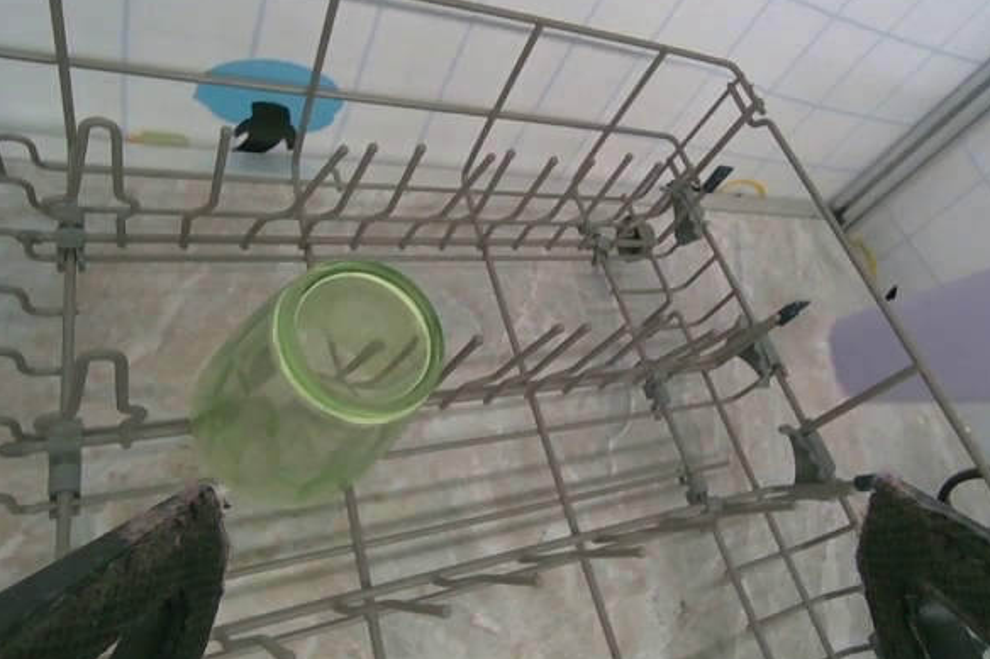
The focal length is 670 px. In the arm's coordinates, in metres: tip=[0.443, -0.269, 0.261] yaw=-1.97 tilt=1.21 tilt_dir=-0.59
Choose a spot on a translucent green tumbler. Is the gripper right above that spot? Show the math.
Translucent green tumbler: at (317, 382)
Going straight down, the gripper lands: below the picture
Gap right in the picture ≈ -0.026 m
Gap up in the picture ≈ 0.081 m
Picture right, in the arm's axes = (cos(yaw), sin(yaw)) = (cos(-1.97), sin(-1.97)) = (-0.389, -0.921)
Picture up, in the arm's axes = (-sin(yaw), cos(yaw)) = (0.921, -0.389)
Move = gap right × picture right + gap up × picture up = -0.026 × (-0.389, -0.921) + 0.081 × (0.921, -0.389) = (0.085, -0.008) m
Goal = tip + move = (0.443, -0.269) + (0.085, -0.008) = (0.528, -0.277) m
Distance to move = √(0.085² + (-0.008)²) = 0.085 m
Lined up (within 0.02 m)? 0.085 ≥ 0.02, so no
